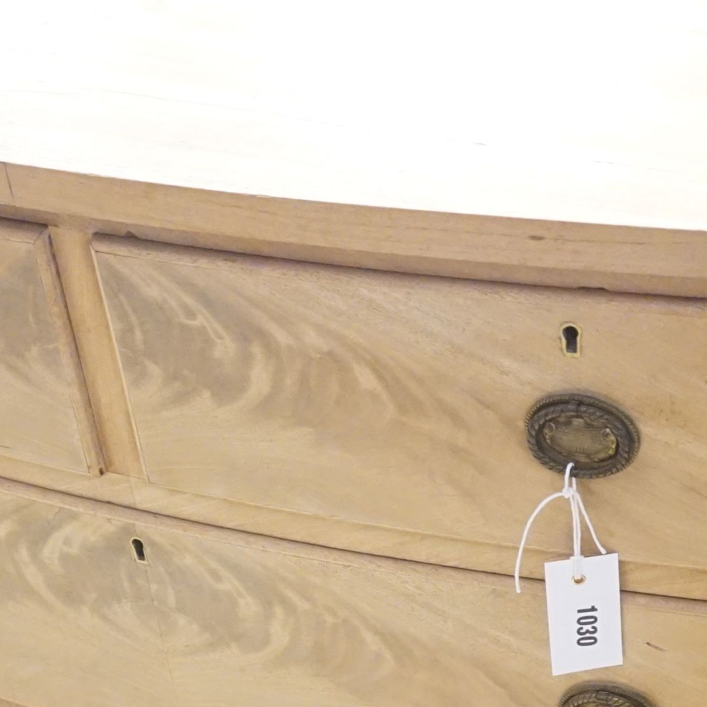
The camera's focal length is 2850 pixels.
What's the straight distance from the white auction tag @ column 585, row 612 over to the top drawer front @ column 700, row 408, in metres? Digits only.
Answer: 0.12
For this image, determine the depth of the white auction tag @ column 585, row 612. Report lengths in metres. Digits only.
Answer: 1.27
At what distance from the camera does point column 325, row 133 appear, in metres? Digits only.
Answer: 1.23
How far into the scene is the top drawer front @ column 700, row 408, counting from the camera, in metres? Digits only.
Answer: 1.19
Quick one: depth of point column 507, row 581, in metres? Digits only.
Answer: 1.28
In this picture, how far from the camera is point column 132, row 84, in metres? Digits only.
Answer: 1.29
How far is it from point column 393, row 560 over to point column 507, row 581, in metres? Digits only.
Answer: 0.06
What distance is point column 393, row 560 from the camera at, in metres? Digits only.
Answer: 1.30
